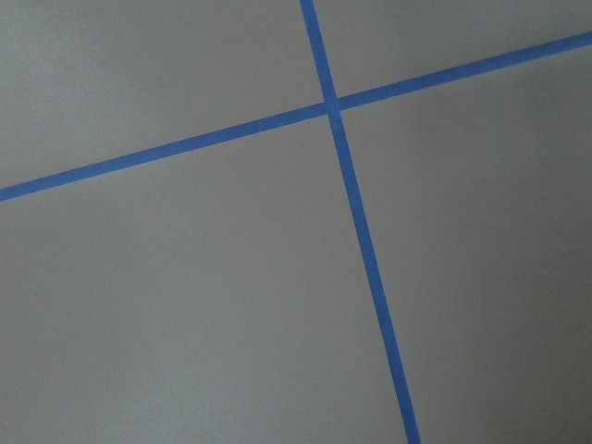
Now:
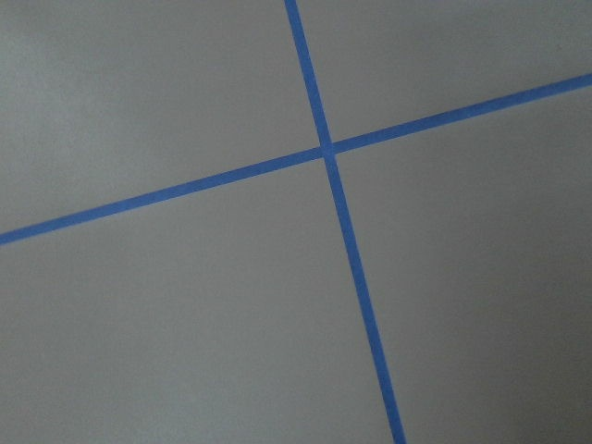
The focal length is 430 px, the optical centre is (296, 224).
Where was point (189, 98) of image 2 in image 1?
out of view
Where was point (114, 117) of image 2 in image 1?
out of view
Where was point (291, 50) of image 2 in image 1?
out of view
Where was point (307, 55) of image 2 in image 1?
out of view
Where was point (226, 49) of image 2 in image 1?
out of view
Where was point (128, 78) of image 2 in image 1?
out of view
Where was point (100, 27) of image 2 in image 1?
out of view
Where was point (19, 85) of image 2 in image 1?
out of view
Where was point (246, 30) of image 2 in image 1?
out of view
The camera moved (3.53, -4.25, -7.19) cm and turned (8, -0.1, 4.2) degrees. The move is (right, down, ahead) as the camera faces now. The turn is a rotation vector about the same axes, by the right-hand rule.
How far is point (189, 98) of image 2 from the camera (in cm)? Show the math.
Same point in image 1: out of view, so can't triangulate
Estimated depth ≈ 39.1 cm
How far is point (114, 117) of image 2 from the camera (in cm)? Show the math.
Same point in image 1: out of view, so can't triangulate
Estimated depth ≈ 39.9 cm
